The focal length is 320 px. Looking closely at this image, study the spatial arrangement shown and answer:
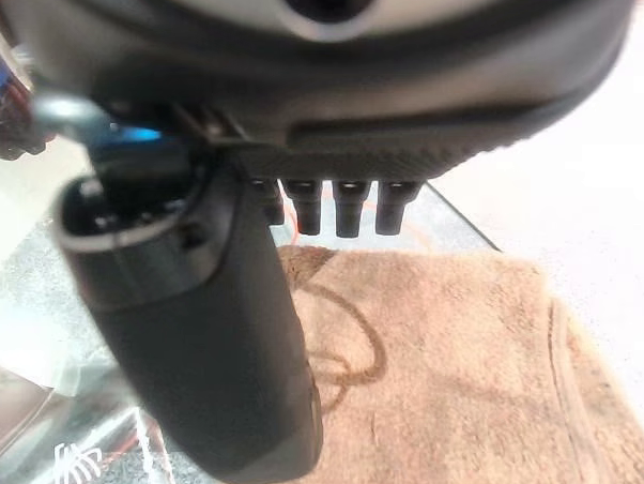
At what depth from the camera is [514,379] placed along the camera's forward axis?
147 millimetres

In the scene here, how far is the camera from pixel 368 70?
47 millimetres

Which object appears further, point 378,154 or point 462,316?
point 462,316

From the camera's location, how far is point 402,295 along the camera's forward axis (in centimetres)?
17.5

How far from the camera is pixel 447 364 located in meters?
0.15

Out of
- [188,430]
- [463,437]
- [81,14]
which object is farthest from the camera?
[463,437]

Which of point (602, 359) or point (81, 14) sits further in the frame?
point (602, 359)

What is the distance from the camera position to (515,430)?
13.3 centimetres

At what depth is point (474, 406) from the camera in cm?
14.2

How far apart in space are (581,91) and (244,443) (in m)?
0.09

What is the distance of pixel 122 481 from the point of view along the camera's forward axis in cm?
16.9

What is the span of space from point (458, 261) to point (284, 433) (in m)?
0.14

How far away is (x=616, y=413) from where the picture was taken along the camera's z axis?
13.7cm

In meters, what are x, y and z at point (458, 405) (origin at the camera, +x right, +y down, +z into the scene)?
(0.062, 0.075, 0.143)

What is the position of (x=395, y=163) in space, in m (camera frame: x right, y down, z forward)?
(0.016, -0.017, 0.070)

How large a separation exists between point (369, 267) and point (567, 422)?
113 millimetres

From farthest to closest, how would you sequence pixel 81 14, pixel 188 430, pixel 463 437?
1. pixel 463 437
2. pixel 188 430
3. pixel 81 14

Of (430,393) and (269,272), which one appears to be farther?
(430,393)

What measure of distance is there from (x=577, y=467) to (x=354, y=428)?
0.09 meters

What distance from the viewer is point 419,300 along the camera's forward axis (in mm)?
172

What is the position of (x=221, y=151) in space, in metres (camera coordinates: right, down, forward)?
(-0.017, -0.015, 0.055)
